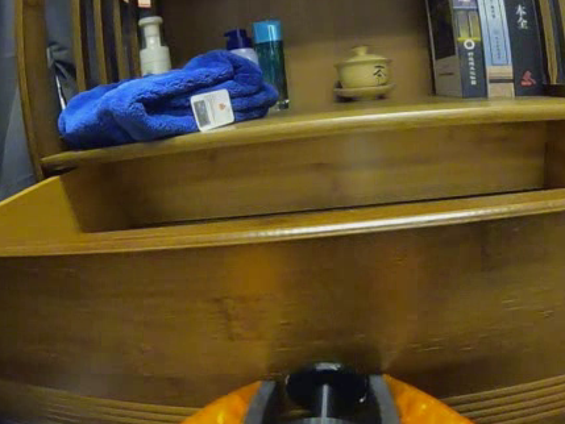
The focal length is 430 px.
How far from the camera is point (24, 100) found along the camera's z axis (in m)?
0.357

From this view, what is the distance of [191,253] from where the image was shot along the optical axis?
0.449ft

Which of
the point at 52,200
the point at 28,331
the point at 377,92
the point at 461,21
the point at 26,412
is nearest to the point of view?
the point at 28,331

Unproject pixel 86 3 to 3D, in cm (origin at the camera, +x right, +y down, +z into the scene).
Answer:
(-25.6, -29.9, 44.4)

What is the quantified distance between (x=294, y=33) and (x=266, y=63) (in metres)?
0.124

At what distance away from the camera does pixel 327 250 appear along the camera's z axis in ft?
0.431

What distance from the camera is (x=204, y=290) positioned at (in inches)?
5.54

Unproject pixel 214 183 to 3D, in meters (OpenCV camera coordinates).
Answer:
(-0.079, -0.037, 0.488)

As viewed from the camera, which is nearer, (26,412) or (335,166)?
(26,412)

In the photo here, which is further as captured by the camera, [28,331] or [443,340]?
[28,331]

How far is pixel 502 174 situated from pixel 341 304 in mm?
392

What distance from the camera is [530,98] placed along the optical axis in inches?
16.20

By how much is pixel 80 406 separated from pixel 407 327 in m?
0.158

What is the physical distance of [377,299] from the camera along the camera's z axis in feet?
0.443

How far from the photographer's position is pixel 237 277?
0.452 ft

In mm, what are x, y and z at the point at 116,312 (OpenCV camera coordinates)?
(-63, 43, 149)

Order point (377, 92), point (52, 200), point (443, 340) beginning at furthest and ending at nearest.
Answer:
point (377, 92) → point (52, 200) → point (443, 340)

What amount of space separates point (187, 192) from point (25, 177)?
2.562ft

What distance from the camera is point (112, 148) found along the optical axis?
0.373 m

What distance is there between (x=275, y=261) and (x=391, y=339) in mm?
52

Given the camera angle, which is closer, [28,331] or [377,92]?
[28,331]

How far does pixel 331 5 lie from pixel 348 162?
361 millimetres

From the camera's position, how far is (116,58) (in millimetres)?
520
